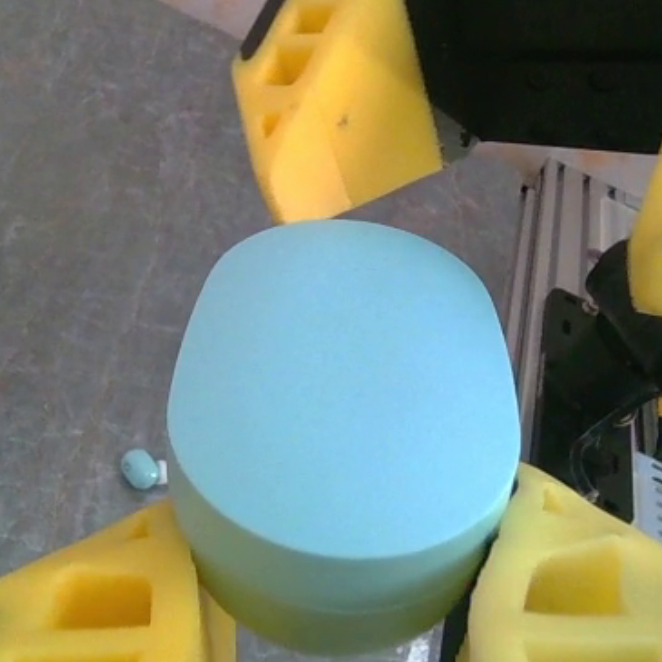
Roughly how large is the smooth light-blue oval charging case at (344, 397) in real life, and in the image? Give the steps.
Actual span ~ 5.4 cm
Edges: (344, 222), (344, 652)
Span in the image = 652 - 222 = 430 px
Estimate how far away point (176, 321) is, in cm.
45.0
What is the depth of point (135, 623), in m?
0.069
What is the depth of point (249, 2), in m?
0.751
